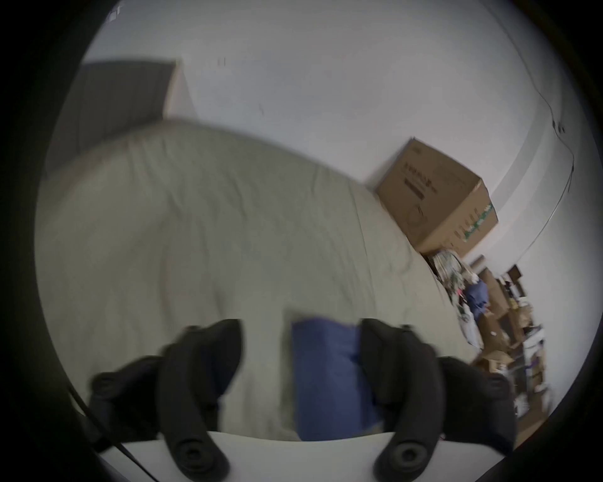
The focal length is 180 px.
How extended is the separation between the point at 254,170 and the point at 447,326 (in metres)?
0.902

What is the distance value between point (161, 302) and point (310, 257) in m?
0.291

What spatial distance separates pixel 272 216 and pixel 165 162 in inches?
14.11

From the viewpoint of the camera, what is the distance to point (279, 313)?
25.8 cm

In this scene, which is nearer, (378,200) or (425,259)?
(425,259)

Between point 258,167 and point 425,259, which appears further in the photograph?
point 425,259

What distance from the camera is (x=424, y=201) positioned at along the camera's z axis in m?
0.790

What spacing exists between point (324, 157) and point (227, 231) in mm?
926

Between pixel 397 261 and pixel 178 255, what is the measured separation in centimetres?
63.3

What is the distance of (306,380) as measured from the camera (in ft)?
0.586

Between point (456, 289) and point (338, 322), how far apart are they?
76.2cm

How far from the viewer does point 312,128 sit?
90.1 centimetres

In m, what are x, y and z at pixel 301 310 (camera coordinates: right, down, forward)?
(-0.001, 0.113, 0.279)

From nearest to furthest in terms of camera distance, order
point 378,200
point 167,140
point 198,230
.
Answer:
point 198,230 < point 167,140 < point 378,200

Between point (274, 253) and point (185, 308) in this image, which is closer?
point (185, 308)

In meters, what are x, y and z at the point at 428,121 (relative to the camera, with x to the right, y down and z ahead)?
(0.859, -0.817, 0.824)

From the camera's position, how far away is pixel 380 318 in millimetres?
347

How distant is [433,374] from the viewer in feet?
0.140

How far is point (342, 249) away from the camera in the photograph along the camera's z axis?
456 mm

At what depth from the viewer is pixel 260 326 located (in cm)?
22.8

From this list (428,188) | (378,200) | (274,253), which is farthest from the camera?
(378,200)

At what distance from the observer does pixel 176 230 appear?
0.861ft

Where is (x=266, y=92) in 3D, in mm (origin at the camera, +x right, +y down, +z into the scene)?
(-195, -811, 732)
